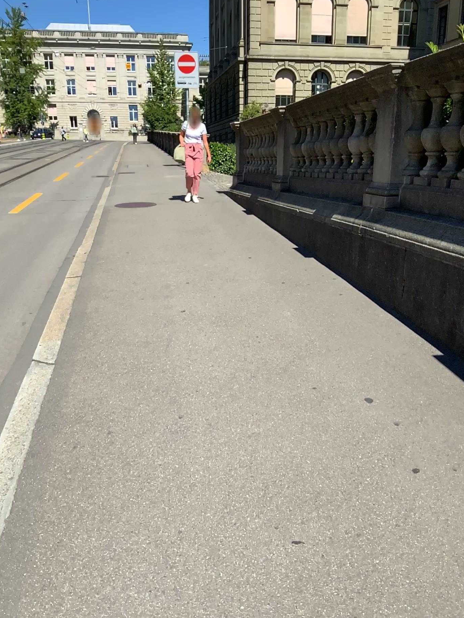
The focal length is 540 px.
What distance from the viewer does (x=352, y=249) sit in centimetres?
473

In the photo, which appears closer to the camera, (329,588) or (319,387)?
(329,588)

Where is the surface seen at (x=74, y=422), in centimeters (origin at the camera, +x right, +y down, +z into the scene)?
(-75, 55, 261)

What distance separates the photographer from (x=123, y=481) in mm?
2178

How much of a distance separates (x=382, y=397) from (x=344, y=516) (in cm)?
94

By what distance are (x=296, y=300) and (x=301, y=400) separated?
1.53 meters

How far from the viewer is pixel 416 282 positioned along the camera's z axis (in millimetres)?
3634

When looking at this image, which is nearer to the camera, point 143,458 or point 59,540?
point 59,540

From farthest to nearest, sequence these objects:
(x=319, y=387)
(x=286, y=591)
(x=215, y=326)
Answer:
1. (x=215, y=326)
2. (x=319, y=387)
3. (x=286, y=591)

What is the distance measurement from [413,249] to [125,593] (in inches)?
111

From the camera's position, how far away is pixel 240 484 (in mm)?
2142

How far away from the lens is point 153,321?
12.6 ft

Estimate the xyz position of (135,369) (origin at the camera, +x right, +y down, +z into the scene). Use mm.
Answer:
(-555, 349, 3146)

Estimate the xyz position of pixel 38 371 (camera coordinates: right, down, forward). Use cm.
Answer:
(-130, 42, 367)

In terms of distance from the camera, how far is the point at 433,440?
239 cm

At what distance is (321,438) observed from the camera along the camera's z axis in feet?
7.97

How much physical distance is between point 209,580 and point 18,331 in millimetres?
2810

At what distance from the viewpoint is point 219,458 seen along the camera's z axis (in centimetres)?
230

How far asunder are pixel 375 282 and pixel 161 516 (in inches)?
112

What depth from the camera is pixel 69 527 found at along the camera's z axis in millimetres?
1941

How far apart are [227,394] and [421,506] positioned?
114cm

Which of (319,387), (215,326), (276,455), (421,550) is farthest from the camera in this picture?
(215,326)
